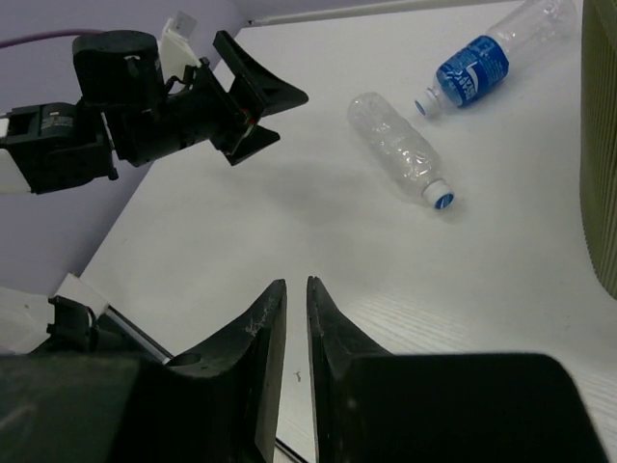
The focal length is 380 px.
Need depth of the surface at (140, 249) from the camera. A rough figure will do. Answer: The depth is 28 in.
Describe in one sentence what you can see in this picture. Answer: Two clear plastic bottles lie on a white tabletop, with dark gripper fingers at the bottom, another black robotic gripper at the upper left, and a ribbed greenish-grey item at the right edge.
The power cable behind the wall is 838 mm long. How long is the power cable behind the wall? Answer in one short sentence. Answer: The power cable behind the wall is 838 mm long.
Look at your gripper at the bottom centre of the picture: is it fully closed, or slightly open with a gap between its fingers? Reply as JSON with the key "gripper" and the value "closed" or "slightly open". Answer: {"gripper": "slightly open"}
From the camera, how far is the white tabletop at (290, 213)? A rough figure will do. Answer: Around 23 in.
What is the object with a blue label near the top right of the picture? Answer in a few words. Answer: A clear plastic bottle
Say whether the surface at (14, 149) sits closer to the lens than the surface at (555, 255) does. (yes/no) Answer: Yes.
